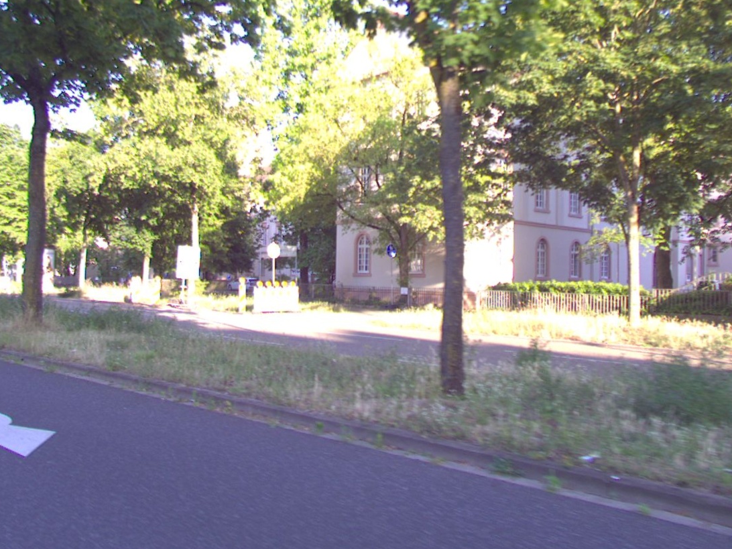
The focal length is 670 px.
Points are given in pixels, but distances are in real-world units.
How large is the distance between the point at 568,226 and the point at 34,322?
32718 millimetres

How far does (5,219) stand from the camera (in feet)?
186

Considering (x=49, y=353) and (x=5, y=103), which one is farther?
(x=5, y=103)

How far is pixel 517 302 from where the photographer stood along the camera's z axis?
2620 centimetres

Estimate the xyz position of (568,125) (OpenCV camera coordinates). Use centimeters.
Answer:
(533, -382, 1744)

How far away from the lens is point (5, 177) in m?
57.5

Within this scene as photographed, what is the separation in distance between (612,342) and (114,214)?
115ft

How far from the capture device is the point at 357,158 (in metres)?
27.0

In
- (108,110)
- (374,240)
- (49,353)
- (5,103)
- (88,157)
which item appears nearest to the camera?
(49,353)

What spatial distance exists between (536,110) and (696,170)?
4.52 metres

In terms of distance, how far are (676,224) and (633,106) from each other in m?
3.27

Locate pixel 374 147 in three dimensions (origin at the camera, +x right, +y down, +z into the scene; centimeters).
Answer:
(41, -583, 3130)

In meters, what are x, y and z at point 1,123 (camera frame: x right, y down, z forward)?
(-38.07, -15.38, 69.87)

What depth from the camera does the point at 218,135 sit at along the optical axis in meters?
36.3

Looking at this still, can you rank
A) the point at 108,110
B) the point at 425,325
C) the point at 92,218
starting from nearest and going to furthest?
the point at 425,325 → the point at 108,110 → the point at 92,218

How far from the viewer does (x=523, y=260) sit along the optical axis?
3648 centimetres

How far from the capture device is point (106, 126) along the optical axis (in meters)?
36.5

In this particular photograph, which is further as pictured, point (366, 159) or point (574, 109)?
point (366, 159)

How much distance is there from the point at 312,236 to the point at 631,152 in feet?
79.3

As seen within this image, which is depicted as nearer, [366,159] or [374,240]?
[366,159]

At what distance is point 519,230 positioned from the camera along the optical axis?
36251 millimetres

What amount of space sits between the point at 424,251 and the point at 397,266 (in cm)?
209

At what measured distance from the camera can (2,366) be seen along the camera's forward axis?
10029 mm
